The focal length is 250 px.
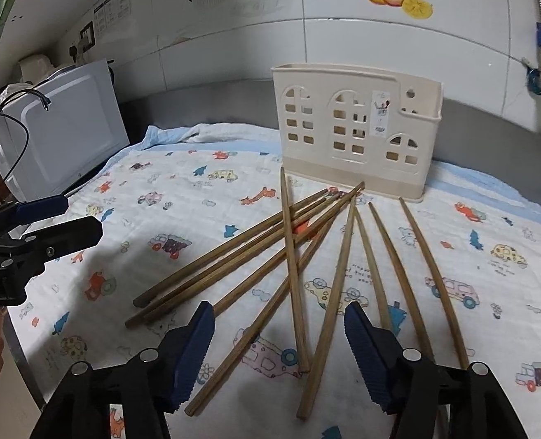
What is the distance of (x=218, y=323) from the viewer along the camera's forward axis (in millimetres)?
177

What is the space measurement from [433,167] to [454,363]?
0.967ft

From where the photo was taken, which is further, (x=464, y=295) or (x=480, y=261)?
(x=480, y=261)

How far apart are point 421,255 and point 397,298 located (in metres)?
0.059

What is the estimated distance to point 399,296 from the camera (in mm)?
174

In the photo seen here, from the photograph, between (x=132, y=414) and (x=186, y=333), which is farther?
(x=186, y=333)

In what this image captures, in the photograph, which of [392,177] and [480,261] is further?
[392,177]

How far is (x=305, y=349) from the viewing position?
15.1 cm

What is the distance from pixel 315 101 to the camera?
25.7cm

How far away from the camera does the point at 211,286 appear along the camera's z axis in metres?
0.206

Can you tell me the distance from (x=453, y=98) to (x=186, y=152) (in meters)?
0.471

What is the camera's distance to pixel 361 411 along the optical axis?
11.3cm

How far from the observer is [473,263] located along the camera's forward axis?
0.186m

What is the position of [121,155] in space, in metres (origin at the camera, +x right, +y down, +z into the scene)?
(-0.340, -0.153, 0.496)

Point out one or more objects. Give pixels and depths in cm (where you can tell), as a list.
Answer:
- cream plastic utensil holder (356, 131): 25.7 cm
- white microwave (59, 131)

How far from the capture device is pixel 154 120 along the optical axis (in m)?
0.535

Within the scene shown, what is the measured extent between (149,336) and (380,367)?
0.174 m

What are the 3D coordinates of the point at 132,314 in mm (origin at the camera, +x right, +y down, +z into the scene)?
(-121, 80, 186)
